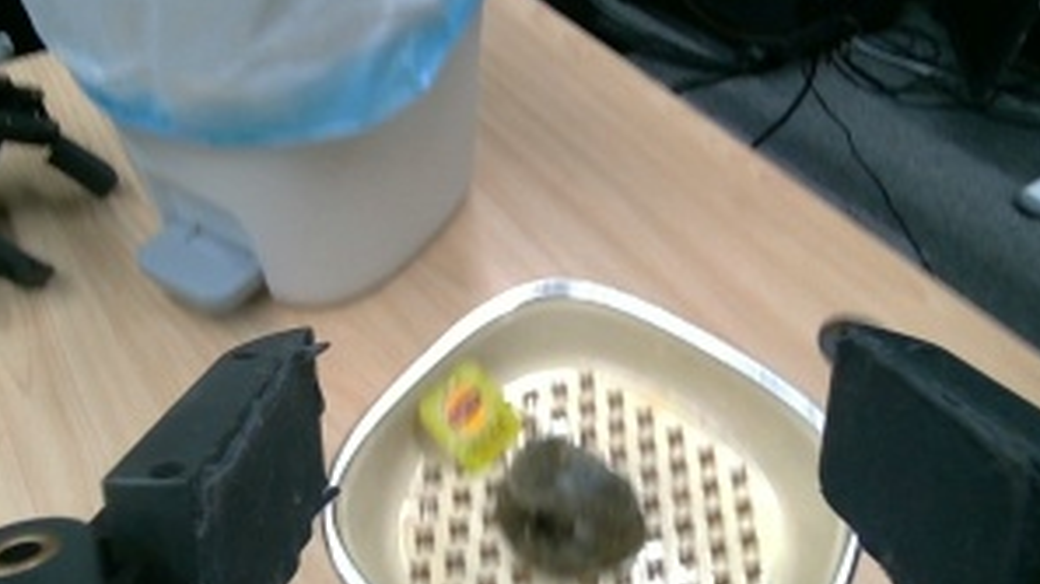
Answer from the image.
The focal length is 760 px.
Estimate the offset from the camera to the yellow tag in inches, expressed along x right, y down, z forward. (-0.5, 1.3, 10.0)
